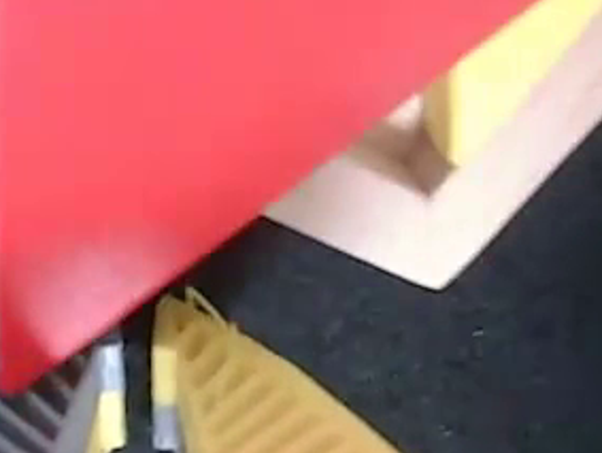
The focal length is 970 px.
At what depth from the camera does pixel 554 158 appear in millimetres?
120

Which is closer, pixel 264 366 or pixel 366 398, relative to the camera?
pixel 264 366

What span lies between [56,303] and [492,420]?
7.4 centimetres

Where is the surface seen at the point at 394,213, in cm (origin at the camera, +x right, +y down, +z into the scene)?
(1.1, -0.2, 11.8)

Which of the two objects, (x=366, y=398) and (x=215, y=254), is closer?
(x=215, y=254)

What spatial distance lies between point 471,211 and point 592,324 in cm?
3.2

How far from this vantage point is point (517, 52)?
10.8 cm

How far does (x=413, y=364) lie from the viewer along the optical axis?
138 millimetres

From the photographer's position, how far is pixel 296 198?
4.46 inches

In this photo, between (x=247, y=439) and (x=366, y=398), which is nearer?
(x=247, y=439)

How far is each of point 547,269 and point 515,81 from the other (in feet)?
0.11

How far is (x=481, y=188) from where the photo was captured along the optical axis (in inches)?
4.73

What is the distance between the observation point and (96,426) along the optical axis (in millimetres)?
109

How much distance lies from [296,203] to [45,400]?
0.04 metres

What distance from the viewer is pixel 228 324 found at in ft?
0.41

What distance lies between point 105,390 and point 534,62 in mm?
60

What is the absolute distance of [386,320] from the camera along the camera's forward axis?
0.13m

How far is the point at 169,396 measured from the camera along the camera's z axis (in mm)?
114

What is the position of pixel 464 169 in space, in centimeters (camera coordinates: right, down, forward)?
(1.9, -0.7, 11.7)

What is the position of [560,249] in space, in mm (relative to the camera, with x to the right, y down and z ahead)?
(34, 3, 132)
